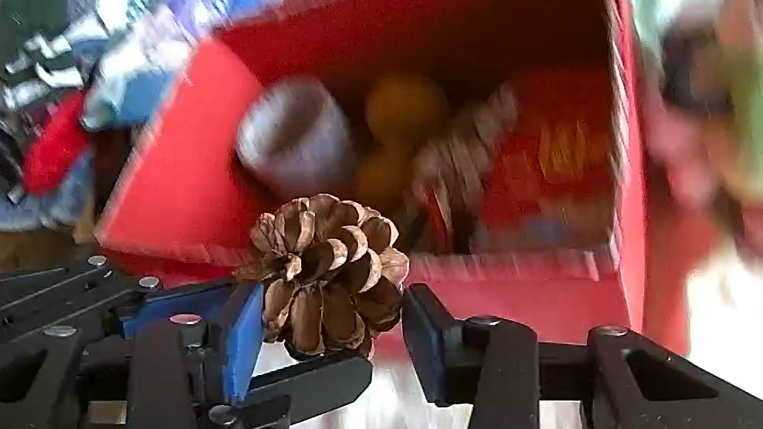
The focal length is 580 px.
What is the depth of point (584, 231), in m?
0.268
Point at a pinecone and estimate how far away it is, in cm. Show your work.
Location: (333, 269)
Endpoints: (300, 354), (345, 202)
Span in pixels = √((345 - 300)² + (354 - 202)²) = 159 px
Real span ≈ 4.2 cm
Distance from the camera = focal length × real span / span in pixels = 580 × 4.2 / 159 = 15.3 cm
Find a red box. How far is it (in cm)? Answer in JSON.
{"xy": [466, 21], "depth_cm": 34.7}
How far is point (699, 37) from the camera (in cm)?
22.9
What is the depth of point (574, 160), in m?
0.295
